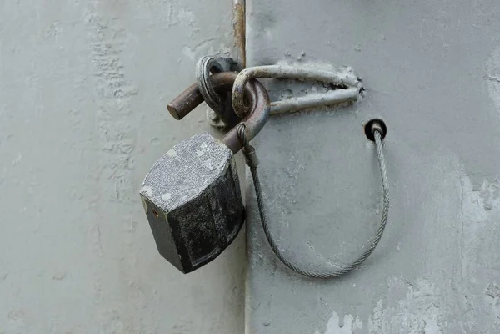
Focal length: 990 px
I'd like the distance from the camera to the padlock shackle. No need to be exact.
60 cm
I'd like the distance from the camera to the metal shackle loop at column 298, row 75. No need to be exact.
60 cm
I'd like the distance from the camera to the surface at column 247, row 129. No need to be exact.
57 cm
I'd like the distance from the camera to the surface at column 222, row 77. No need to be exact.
60 cm
